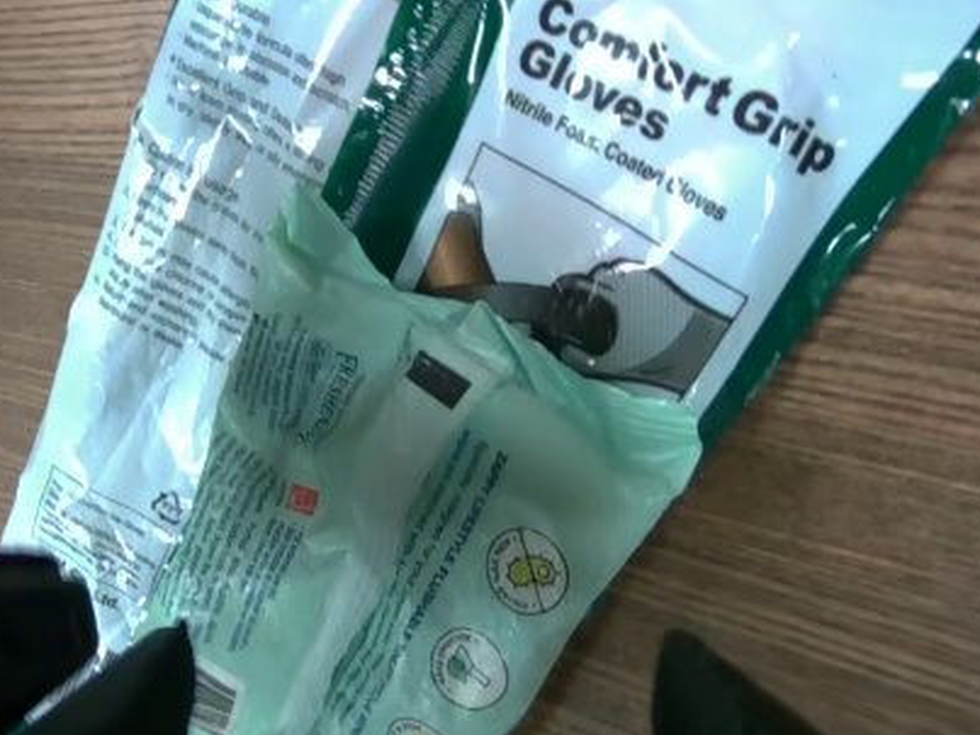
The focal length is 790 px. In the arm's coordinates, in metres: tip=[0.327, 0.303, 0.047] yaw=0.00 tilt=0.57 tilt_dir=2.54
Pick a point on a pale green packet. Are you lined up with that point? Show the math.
Pale green packet: pixel (443, 480)
Where the gripper would land: (508, 589)
Offset right in the picture ≈ -0.011 m
Offset up in the picture ≈ 0.016 m
Picture right, in the arm's axes = (cos(yaw), sin(yaw)) = (cos(0.00), sin(0.00)) = (1.000, 0.000)
Picture up, in the arm's axes = (-sin(yaw), cos(yaw)) = (0.000, 1.000)
Move = offset right * picture right + offset up * picture up = -0.011 * (1.000, 0.000) + 0.016 * (0.000, 1.000) = (-0.011, 0.016) m
Target = tip + move = (0.327, 0.303) + (-0.011, 0.016) = (0.316, 0.319) m
Distance to move = sqrt((-0.011)^2 + 0.016^2) = 0.019 m
Lined up (within 0.02 m)? 0.019 < 0.02, so yes
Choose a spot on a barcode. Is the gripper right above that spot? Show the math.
Barcode: pixel (217, 687)
Where the gripper would land: (508, 589)
Offset right in the picture ≈ -0.060 m
Offset up in the picture ≈ -0.031 m
Picture right, in the arm's axes = (cos(yaw), sin(yaw)) = (cos(0.00), sin(0.00)) = (1.000, 0.000)
Picture up, in the arm's axes = (-sin(yaw), cos(yaw)) = (0.000, 1.000)
Move = offset right * picture right + offset up * picture up = -0.060 * (1.000, 0.000) + (-0.031) * (0.000, 1.000) = (-0.060, -0.031) m
Target = tip + move = (0.327, 0.303) + (-0.060, -0.031) = (0.267, 0.272) m
Distance to move = sqrt((-0.060)^2 + (-0.031)^2) = 0.068 m
Lined up (within 0.02 m)? 0.068 >= 0.02, so no
